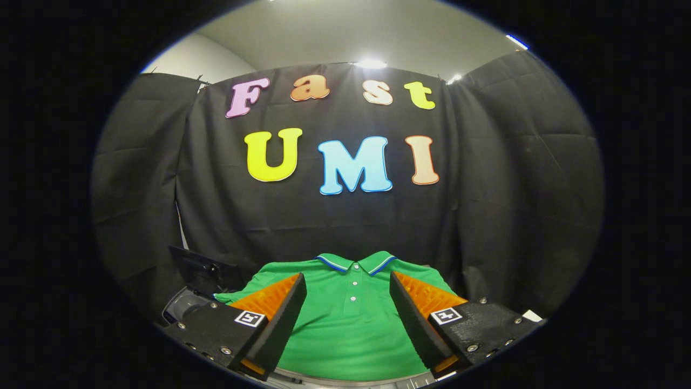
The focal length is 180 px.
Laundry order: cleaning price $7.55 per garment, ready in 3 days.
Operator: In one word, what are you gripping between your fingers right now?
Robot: Nothing
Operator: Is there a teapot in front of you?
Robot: No, there is no teapot in view.
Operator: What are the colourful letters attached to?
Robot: The colourful letters are on the black curtain.
Operator: Quick sanity check: the shirt at (349, 330) more than 10 cm out from the camera? Reply YES or NO.
Robot: YES
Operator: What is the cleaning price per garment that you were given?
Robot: $7.55 per garment
